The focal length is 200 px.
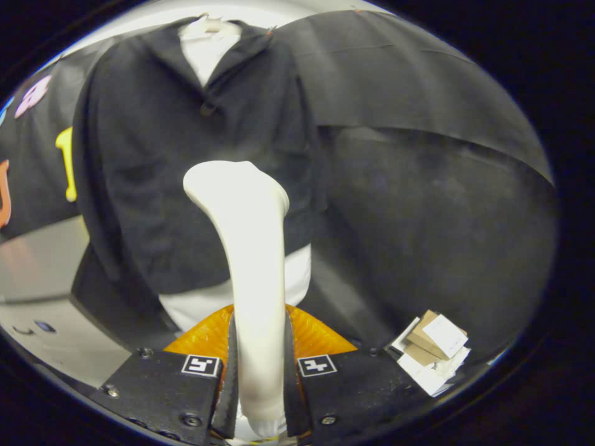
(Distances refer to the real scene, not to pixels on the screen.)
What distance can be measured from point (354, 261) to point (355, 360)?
2.182 ft

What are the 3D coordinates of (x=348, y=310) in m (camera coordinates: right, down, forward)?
(0.237, 0.433, 0.778)

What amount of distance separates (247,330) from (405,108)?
2.014ft

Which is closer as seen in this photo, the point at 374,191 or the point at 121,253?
the point at 121,253

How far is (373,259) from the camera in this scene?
0.640 meters

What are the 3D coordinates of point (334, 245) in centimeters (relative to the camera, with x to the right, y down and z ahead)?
(14.0, 9.6, 74.0)

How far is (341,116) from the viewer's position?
1.759 feet

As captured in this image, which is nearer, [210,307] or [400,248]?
[210,307]

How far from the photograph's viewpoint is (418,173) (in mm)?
452

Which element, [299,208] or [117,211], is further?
[299,208]

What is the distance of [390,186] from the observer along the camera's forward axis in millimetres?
525

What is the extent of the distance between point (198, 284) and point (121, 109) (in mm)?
330

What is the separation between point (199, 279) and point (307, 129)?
372 mm

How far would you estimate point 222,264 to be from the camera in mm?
296

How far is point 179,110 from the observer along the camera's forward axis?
0.192 m

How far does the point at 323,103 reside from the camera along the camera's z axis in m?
0.548

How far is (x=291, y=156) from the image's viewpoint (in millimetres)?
333

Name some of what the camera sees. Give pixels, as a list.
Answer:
- cream-white plastic garment steamer (250, 247)
- white hanger (209, 26)
